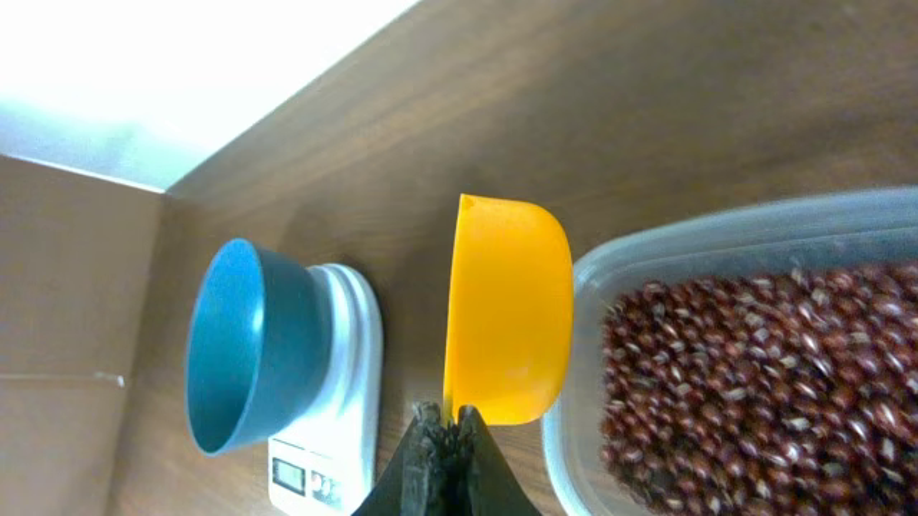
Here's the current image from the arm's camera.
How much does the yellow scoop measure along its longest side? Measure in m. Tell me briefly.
Physically, the yellow scoop is about 0.056 meters in length.
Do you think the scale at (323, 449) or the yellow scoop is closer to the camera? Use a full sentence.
In the comparison between the scale at (323, 449) and the yellow scoop, the closer to the camera is the yellow scoop.
